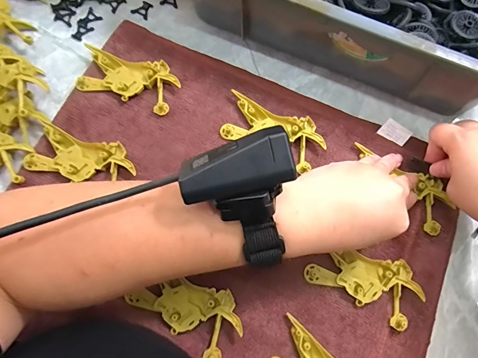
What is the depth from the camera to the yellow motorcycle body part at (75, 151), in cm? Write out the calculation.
Edge pixels: (35, 116), (136, 174)
Actual size across the view ≈ 11.1 cm
Size in pixels = √((136 − 35)² + (174 − 116)²) = 116 px
Focal length ≈ 340 px
Distance = focal length × actual size / size in pixels = 340 × 11.1 / 116 = 32.5 cm
